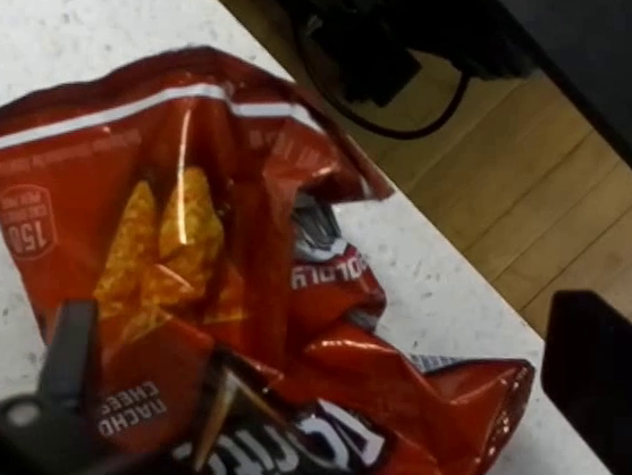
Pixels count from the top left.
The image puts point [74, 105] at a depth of 20cm.
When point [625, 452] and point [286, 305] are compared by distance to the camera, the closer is point [625, 452].
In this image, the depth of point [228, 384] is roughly 19cm.
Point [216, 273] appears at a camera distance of 20cm.
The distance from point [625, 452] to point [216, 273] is 9cm.
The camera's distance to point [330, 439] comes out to 20cm.
